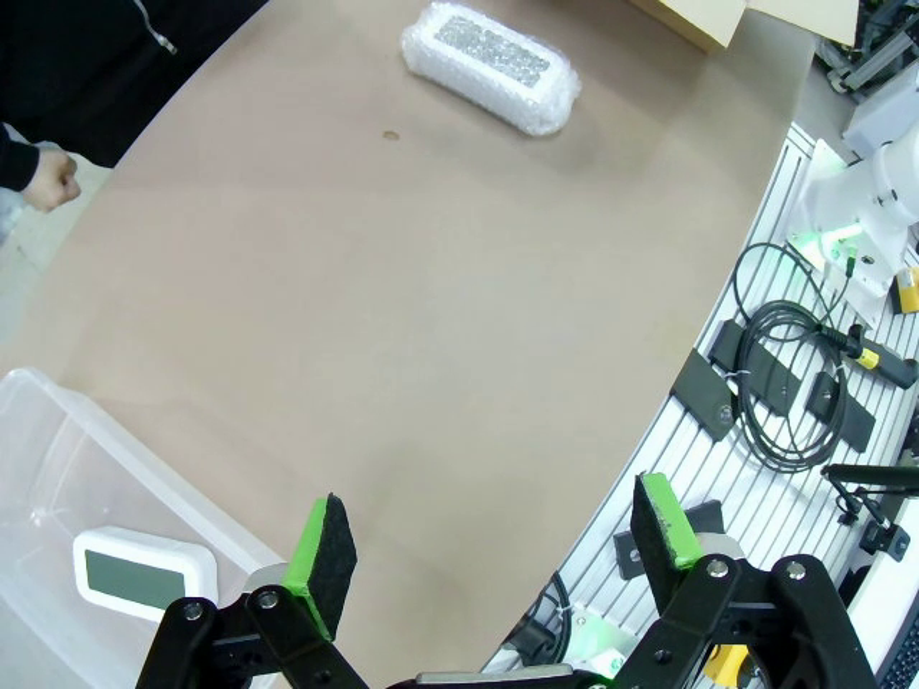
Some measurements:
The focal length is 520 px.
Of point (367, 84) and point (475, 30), point (475, 30) is higher.
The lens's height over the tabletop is 45.0 cm.
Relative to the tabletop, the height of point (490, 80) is 4.9 cm.
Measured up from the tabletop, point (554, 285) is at 0.0 cm.
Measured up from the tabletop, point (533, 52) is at 5.1 cm.
